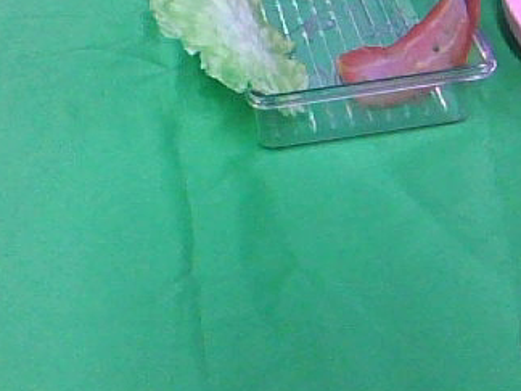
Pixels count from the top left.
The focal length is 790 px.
### Is the lettuce less than 80 cm from where the fingers end?
Options: No | Yes
Yes

